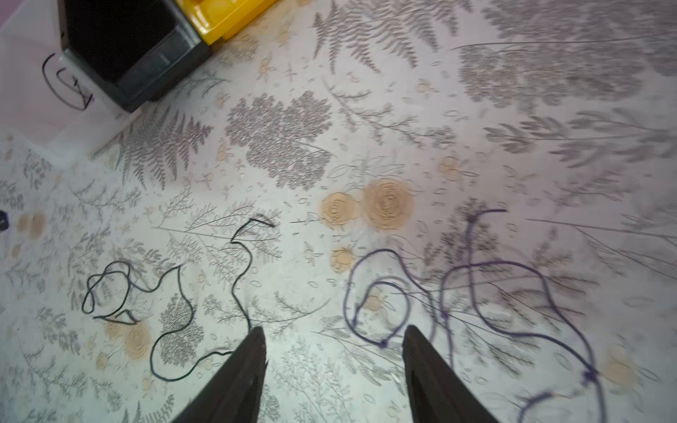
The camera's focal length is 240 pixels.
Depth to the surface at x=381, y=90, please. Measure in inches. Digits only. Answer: 8.0
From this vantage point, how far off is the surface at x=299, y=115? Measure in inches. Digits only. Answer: 9.0
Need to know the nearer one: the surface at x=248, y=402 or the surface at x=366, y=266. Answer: surface at x=248, y=402
